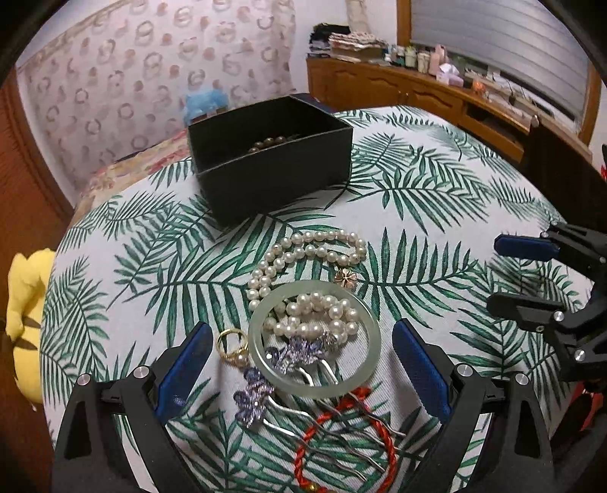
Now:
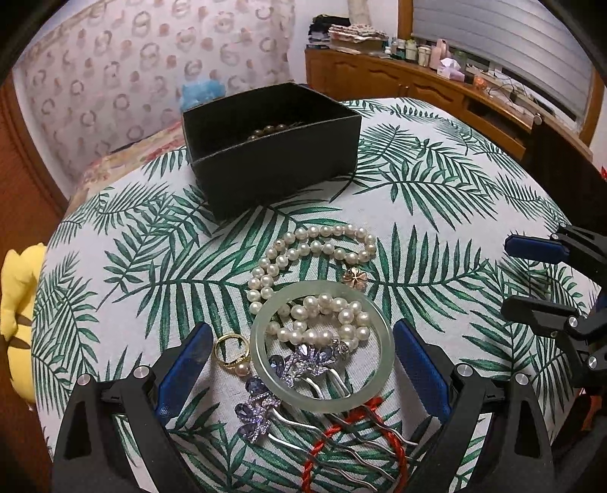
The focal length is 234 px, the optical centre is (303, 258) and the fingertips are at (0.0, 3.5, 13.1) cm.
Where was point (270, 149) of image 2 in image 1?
[270, 161]
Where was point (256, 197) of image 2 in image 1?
[256, 205]
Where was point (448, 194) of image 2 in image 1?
[439, 199]
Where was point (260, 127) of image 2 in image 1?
[261, 139]
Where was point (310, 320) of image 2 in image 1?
[303, 317]
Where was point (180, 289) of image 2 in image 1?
[186, 289]
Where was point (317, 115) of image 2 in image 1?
[315, 127]
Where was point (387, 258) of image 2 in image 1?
[376, 260]
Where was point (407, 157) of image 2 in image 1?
[400, 164]
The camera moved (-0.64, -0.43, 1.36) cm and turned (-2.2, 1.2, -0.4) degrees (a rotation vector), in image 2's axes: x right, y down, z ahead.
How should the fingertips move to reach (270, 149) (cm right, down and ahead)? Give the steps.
In image 1: (270, 161)
Lens distortion: small
Without the rotation = (270, 161) rotated by (2.2, -1.2, 0.4) degrees = (265, 150)
Shift in x = 265 - 270 = -5 px, too small to triangulate
Estimated depth ≈ 14.0 cm
Right of the camera ≈ -2.2 cm
Down from the camera ≈ -7.1 cm
From the fingertips = (right, down, depth) - fingertips = (-2.2, -7.1, 14.0) - (0.0, 3.5, 13.1) = (-2.2, -10.6, 0.9) cm
If I closed now, would that point be between the fingertips? no
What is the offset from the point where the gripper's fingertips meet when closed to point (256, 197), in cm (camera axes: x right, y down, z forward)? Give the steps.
In image 1: (256, 205)
Lens distortion: small
Without the rotation = (256, 205) rotated by (2.2, -1.2, 0.4) degrees = (251, 195)
Shift in x = 251 - 256 = -5 px, too small to triangulate
Estimated depth ≈ 16.7 cm
Right of the camera ≈ -3.5 cm
Down from the camera ≈ -4.5 cm
From the fingertips = (right, down, depth) - fingertips = (-3.5, -4.5, 16.7) - (0.0, 3.5, 13.1) = (-3.5, -8.0, 3.6) cm
If I closed now, would that point be between the fingertips? no
